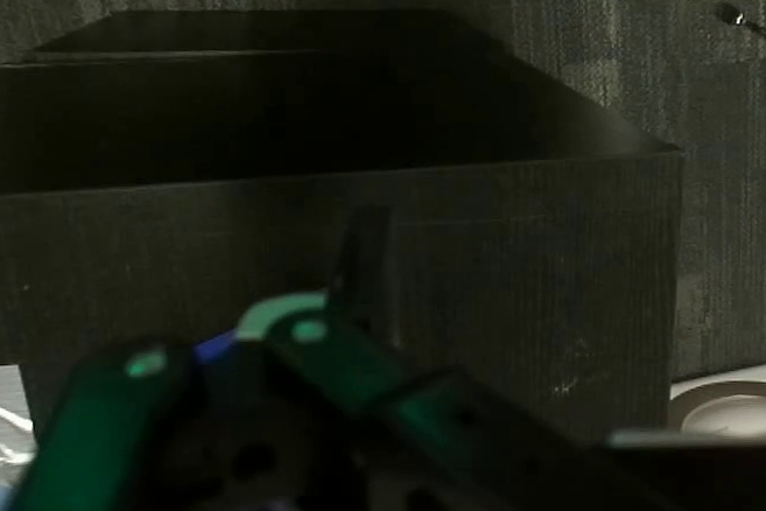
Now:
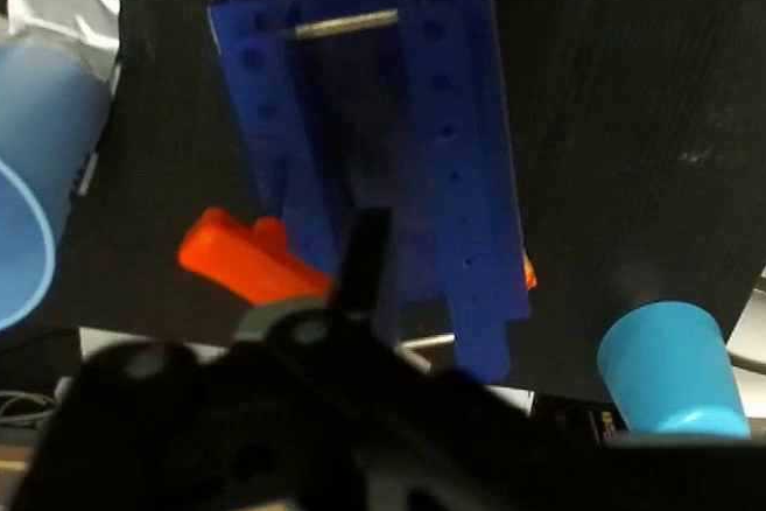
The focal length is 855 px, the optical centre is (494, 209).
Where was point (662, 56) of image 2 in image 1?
[507, 318]
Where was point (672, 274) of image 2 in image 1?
hidden
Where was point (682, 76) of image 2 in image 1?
[530, 327]
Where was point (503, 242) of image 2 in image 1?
out of view
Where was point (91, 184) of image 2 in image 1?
out of view
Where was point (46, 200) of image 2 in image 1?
out of view
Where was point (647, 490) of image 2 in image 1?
on the gripper
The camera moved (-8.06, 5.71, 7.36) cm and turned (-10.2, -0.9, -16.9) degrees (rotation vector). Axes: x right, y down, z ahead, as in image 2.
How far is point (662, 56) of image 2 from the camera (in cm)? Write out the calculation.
Match in image 1: (507, 318)
Lens distortion: small
Corrected for the turn = (507, 318) rotated by (10.2, 0.9, 16.9) degrees = (510, 168)
Shift in x = 510 − 662 = -152 px
Pixels from centre = 510 − 494 = 16 px
Depth = (focal length × move right − pixels from centre × move ahead) ÷ shift = (855 × (-8.06) − 16 × 7.36) ÷ (-152) = (-6891.3 − 117.76) ÷ (-152) = -7009.06 ÷ (-152) = 46.1 cm
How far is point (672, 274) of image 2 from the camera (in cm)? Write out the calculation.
Match in image 1: hidden, so can't triangulate
Depth by eye ≈ 53.4 cm
